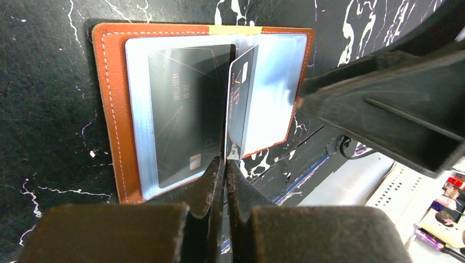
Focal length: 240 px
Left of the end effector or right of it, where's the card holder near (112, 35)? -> left
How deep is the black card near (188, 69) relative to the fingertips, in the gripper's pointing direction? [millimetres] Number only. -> 29
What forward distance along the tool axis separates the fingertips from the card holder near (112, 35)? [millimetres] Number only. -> 15
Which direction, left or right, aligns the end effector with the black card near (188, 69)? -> left
